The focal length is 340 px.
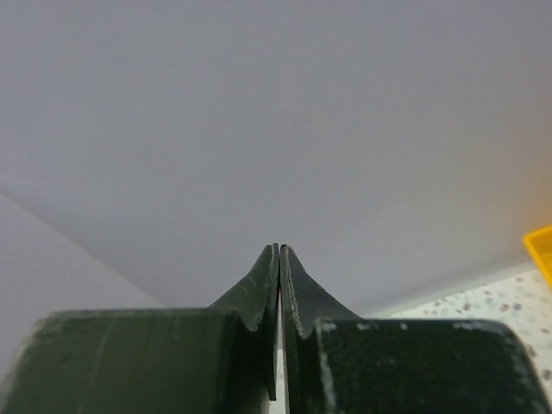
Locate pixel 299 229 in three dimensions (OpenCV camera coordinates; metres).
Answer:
(0.038, 0.040, 0.772)

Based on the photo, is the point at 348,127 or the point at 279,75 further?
the point at 348,127

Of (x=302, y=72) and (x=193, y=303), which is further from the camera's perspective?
(x=193, y=303)

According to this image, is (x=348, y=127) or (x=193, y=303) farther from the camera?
(x=193, y=303)

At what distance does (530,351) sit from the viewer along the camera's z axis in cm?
60.9

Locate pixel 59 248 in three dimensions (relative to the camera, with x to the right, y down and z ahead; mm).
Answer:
(-599, 98, 898)

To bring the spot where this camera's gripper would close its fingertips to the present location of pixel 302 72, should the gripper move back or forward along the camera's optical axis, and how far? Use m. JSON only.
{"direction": "forward", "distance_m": 0.399}

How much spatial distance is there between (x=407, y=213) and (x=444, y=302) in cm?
25.4

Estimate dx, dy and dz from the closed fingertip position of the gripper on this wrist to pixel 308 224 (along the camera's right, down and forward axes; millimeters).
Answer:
(58, 10, 609)

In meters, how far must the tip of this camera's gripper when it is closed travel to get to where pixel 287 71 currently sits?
0.471

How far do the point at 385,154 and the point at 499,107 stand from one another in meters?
0.194

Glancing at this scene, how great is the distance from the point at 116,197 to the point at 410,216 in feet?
2.148

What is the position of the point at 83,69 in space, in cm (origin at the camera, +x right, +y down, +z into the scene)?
(-35.1, -25.1, 59.0)

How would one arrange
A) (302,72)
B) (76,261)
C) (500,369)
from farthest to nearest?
1. (76,261)
2. (302,72)
3. (500,369)

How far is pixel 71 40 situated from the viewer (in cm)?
55.9

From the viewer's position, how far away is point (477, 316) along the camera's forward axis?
71.4 centimetres

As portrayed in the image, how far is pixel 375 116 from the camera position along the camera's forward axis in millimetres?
582

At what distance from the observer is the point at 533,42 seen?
484 millimetres

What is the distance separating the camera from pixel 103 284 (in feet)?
3.193

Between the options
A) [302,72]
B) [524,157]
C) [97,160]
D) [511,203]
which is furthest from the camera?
[97,160]

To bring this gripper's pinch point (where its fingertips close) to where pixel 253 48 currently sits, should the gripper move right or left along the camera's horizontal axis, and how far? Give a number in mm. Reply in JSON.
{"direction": "left", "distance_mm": 46}

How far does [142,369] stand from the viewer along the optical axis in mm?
30

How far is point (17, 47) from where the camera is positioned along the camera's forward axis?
58.1cm

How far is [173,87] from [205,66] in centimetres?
7.4

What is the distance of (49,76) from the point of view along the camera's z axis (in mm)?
607

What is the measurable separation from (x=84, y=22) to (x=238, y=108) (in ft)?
0.902

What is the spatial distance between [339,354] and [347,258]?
79.6 centimetres
